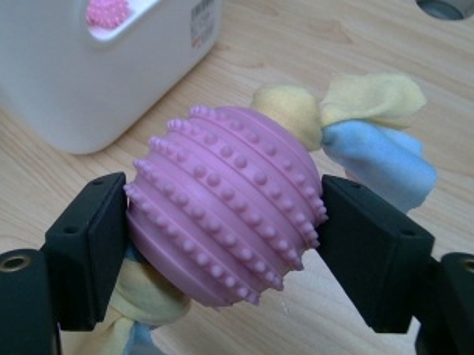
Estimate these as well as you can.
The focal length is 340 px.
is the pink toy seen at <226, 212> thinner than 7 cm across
Yep
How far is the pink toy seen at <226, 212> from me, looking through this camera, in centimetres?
The pink toy seen at <226, 212> sits about 7.8 cm away.
